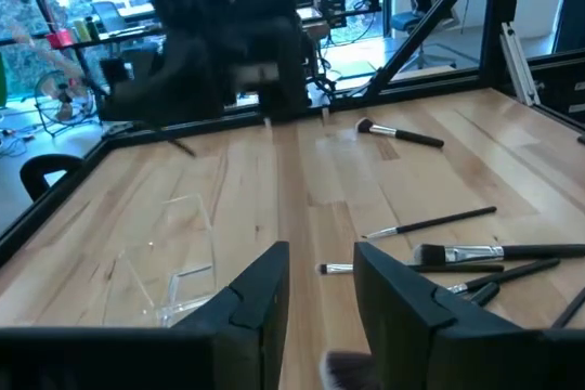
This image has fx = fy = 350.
In the plane perpendicular to the gripper's axis, the tool must move to align with the fluffy brush at pixel column 348, row 368 by 2.8cm to the right and 13.2cm down.
The lateral offset of the silver ferrule at pixel column 460, row 254 from the gripper fingertips is 13.2cm to the right.
The distance between the camera and the fluffy brush at pixel column 348, row 368 comes out to 23.4cm.
The forward offset of the silver ferrule at pixel column 460, row 254 from the gripper's fingertips along the gripper's axis is 16.5cm.
